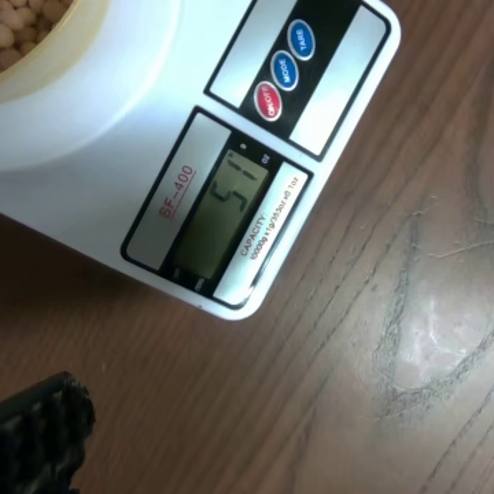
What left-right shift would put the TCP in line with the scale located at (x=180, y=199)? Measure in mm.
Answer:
Lining my fingers up with the scale takes a sideways move of 50 millimeters left.
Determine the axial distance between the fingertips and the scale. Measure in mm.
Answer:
The remaining forward travel before the fingers are even with the scale is 101 millimeters.
